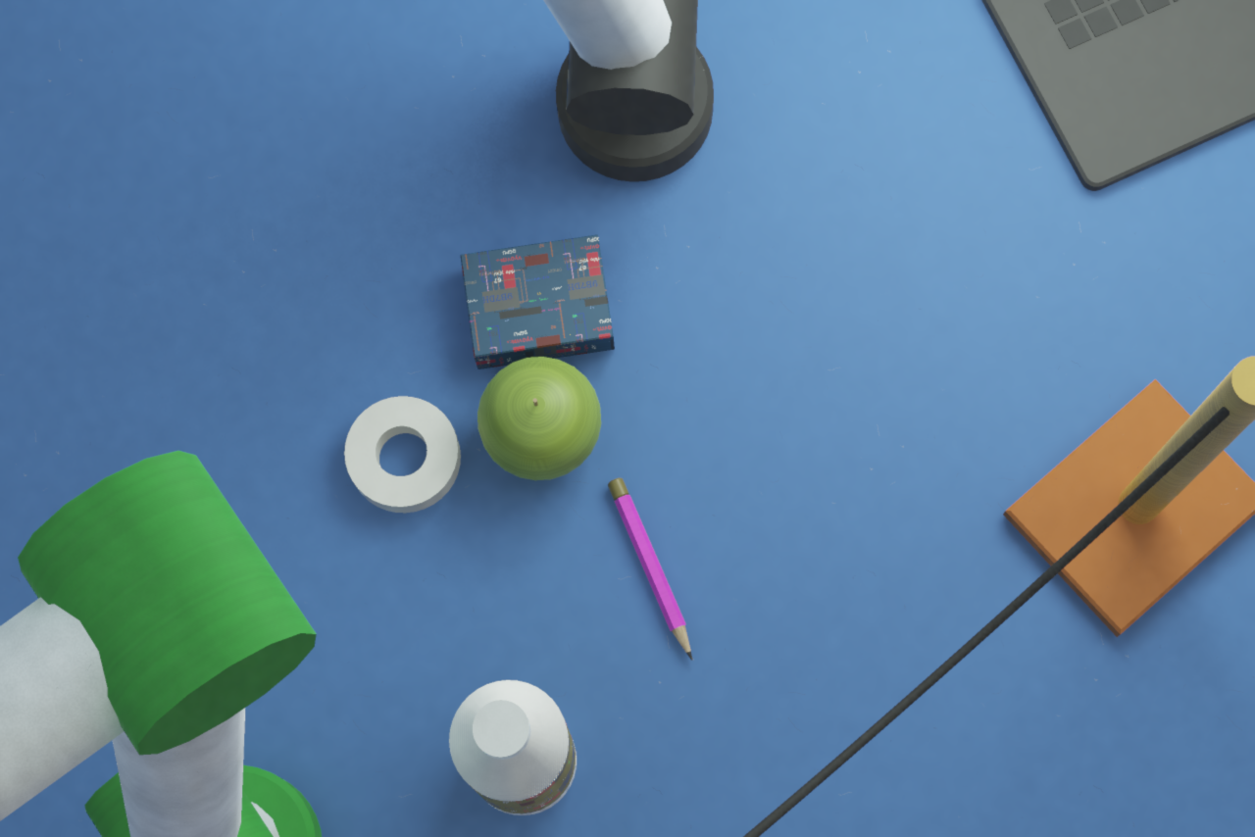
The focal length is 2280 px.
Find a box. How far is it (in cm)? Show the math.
Pixel: (537, 301)
Edges: (468, 312), (606, 292)
Span in the image = sqrt((606 - 468)^2 + (312 - 292)^2) = 139 px
True span: about 8.6 cm
Distance from the camera = focal length * true span / span in the image = 2280 * 8.6 / 139 = 141.1 cm
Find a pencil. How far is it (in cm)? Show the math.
Pixel: (649, 562)
Edges: (614, 479), (692, 660)
Span in the image = sqrt((692 - 614)^2 + (660 - 479)^2) = 197 px
True span: about 12.1 cm
Distance from the camera = focal length * true span / span in the image = 2280 * 12.1 / 197 = 140.0 cm
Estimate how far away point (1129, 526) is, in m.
1.385
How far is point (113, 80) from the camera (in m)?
1.486
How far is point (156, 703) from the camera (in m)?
0.775
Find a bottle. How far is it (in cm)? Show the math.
Pixel: (513, 747)
Edges: (461, 774), (565, 722)
Span in the image = sqrt((565 - 461)^2 + (774 - 722)^2) = 116 px
True span: about 6.3 cm
Distance from the camera = focal length * true span / span in the image = 2280 * 6.3 / 116 = 123.8 cm
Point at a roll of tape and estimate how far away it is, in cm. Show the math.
Pixel: (391, 424)
Edges: (376, 402), (428, 506)
Span in the image = sqrt((428 - 376)^2 + (506 - 402)^2) = 116 px
True span: about 7.3 cm
Distance from the camera = focal length * true span / span in the image = 2280 * 7.3 / 116 = 143.5 cm
